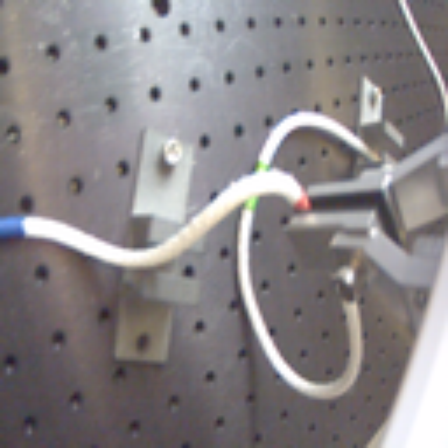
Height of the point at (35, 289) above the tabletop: 0 centimeters.
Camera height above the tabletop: 17 centimeters.
